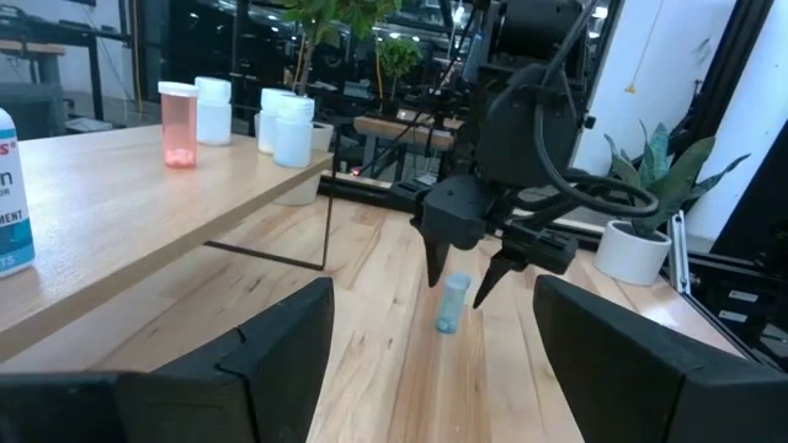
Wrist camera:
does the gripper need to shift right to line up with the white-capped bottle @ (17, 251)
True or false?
false
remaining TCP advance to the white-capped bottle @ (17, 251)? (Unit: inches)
1.5 in along the approach axis.
